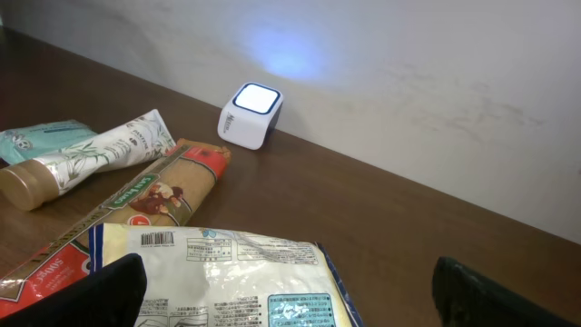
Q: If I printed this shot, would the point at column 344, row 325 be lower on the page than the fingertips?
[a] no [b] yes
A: b
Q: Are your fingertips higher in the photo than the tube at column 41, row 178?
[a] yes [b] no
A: b
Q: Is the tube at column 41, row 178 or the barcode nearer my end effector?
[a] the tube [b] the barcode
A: b
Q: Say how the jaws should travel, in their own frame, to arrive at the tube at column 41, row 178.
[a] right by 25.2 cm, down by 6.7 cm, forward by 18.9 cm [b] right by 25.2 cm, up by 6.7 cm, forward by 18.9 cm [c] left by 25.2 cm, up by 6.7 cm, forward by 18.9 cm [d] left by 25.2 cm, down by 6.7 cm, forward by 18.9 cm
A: d
